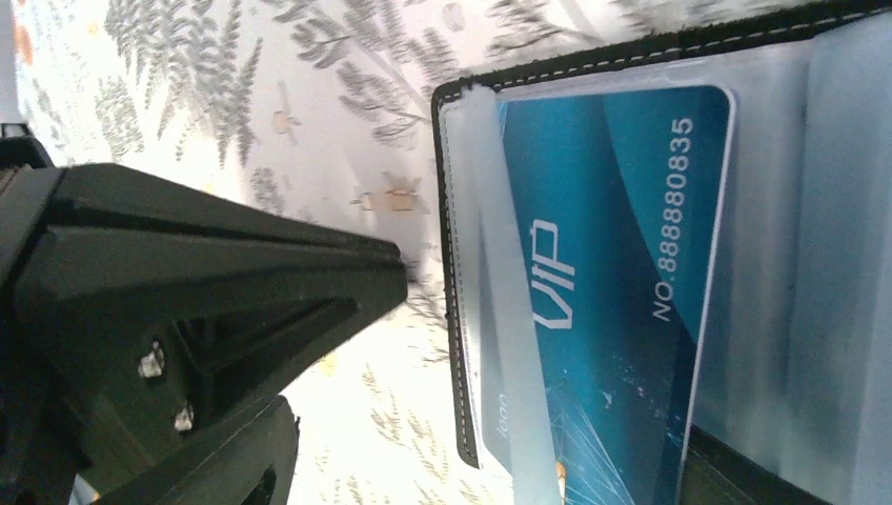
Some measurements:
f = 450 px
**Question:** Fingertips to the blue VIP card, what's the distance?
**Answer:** 6.1 cm

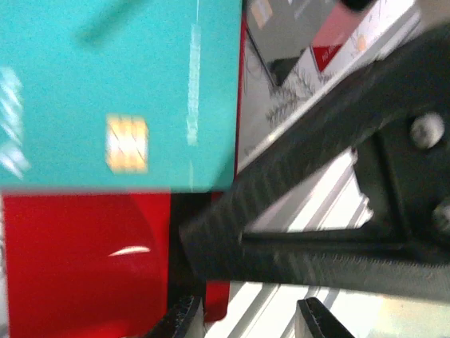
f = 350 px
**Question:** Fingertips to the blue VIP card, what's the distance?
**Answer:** 7.1 cm

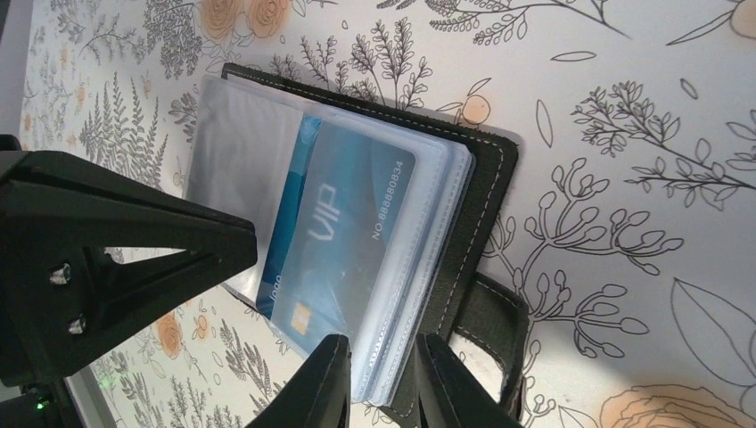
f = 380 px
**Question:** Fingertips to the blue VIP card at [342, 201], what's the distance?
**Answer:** 5.8 cm

